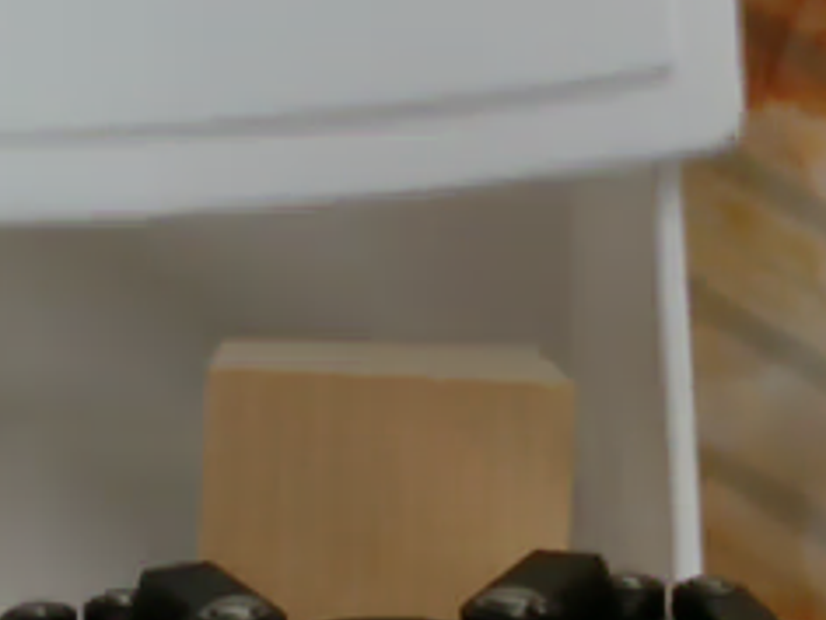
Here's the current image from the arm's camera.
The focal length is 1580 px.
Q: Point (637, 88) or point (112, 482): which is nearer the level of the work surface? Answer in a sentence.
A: The one that's lower is point (112, 482).
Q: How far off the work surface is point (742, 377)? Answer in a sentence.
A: Point (742, 377) is 0.0 cm above the work surface.
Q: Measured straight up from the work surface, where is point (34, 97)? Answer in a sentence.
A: Measured up from the work surface, point (34, 97) is at 20.1 cm.
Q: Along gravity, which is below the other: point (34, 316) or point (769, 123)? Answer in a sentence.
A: Of point (34, 316) and point (769, 123), point (769, 123) is lower.
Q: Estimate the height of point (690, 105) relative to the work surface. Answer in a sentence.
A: Relative to the work surface, the height of point (690, 105) is 20.0 cm.
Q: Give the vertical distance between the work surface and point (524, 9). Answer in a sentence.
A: Point (524, 9) is 20.1 cm above the work surface.
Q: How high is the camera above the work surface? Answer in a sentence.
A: The camera is 46.8 cm above the work surface.
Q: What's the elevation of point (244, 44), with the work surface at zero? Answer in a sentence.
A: Measured up from the work surface, point (244, 44) is at 20.1 cm.
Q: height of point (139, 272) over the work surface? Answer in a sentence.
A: Measured up from the work surface, point (139, 272) is at 10.2 cm.
